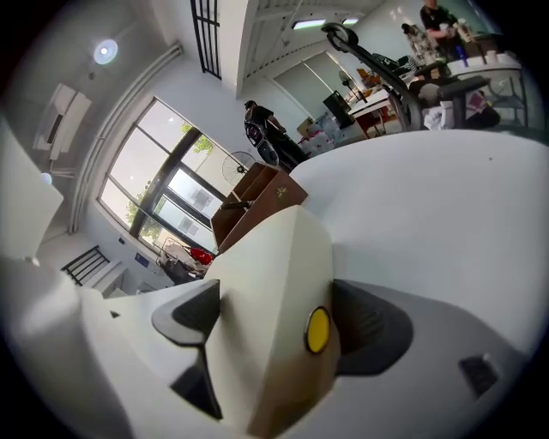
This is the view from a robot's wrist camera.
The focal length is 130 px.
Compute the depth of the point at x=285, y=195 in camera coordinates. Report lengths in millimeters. Roughly 229 mm
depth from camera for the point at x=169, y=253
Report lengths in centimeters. Roughly 253.5 cm
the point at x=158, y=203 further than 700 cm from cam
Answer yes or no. No
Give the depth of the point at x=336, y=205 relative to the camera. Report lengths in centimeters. Roughly 15.0 cm
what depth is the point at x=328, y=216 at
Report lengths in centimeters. Roughly 15.0 cm
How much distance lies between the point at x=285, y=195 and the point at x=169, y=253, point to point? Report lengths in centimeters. Roughly 357.5 cm
